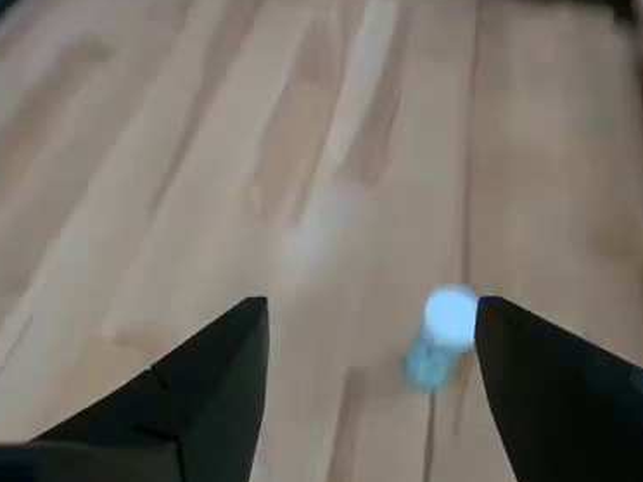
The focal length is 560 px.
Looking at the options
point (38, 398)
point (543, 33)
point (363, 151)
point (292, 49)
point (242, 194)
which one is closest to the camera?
point (38, 398)

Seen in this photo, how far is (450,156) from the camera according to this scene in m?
0.390

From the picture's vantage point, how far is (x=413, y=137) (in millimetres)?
399

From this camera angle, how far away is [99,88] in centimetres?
40.6

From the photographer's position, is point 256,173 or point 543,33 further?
point 543,33

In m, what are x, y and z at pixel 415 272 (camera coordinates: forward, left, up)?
(0.330, -0.055, -0.018)

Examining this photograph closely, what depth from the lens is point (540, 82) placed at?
448 mm

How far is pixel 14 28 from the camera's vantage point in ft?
1.453

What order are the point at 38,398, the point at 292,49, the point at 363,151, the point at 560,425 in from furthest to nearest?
1. the point at 292,49
2. the point at 363,151
3. the point at 38,398
4. the point at 560,425

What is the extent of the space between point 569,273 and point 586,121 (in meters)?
0.149

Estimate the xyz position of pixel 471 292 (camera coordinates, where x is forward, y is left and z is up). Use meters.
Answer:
(0.324, -0.086, -0.030)

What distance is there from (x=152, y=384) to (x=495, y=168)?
35.2 centimetres

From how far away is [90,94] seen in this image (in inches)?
15.86

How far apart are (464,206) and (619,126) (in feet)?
0.527

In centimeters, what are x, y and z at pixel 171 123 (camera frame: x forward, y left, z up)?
(39.0, 10.3, 8.1)

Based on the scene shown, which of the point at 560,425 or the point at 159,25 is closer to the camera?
the point at 560,425

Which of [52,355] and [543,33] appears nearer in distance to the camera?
[52,355]

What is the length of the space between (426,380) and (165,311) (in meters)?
0.141

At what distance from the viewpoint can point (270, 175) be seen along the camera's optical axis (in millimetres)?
368

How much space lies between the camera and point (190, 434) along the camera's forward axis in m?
0.062

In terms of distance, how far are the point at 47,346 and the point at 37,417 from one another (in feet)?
0.120

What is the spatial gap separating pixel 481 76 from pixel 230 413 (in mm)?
424

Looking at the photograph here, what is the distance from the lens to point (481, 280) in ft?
1.082
